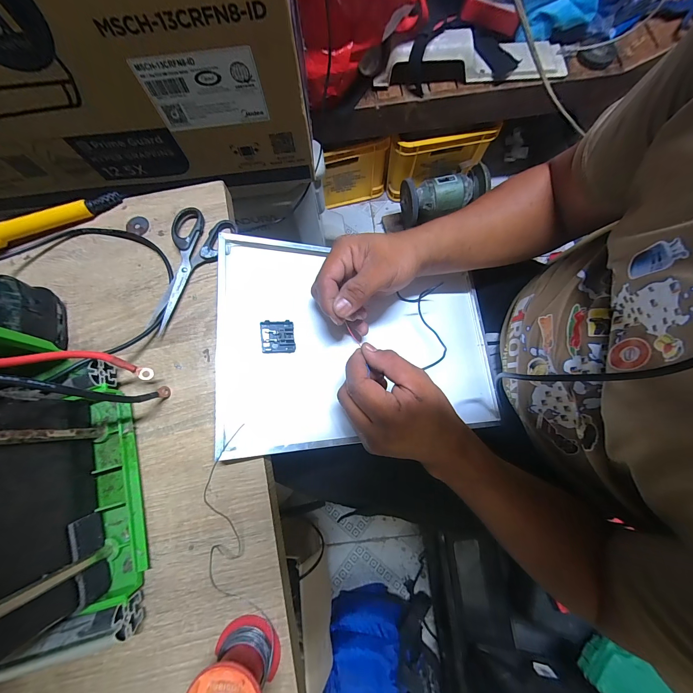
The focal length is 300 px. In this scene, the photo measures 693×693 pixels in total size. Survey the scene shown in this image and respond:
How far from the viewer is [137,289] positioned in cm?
32.8

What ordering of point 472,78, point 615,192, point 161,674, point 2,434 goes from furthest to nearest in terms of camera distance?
point 472,78 → point 615,192 → point 161,674 → point 2,434

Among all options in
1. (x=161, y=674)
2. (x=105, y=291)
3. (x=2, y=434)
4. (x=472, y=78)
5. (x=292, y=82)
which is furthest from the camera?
(x=472, y=78)

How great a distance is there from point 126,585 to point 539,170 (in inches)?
23.60

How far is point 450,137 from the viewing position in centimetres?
95.9

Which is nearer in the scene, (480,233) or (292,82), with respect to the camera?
(480,233)

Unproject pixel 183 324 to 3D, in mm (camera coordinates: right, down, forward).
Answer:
(-175, -24, 318)

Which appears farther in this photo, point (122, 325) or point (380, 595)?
point (380, 595)

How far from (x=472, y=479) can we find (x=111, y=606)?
31.5 centimetres

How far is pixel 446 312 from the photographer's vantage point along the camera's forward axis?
41.5 centimetres

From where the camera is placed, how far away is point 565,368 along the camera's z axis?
0.294 meters

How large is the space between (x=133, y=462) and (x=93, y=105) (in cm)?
47.4

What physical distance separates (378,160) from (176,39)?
83.2 cm

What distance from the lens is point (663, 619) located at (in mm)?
212

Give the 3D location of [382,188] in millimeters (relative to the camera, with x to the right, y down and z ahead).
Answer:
(145, -634, 1191)

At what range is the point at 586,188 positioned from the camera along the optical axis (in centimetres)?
30.2

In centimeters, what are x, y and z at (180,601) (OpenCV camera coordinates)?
(-14.3, 22.1, 25.7)

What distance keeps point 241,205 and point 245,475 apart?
542 mm

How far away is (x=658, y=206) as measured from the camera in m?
0.217

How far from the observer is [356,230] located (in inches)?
46.92

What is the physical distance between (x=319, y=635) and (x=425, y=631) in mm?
414

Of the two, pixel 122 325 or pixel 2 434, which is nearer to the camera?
pixel 2 434

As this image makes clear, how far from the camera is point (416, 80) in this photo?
81.8 centimetres
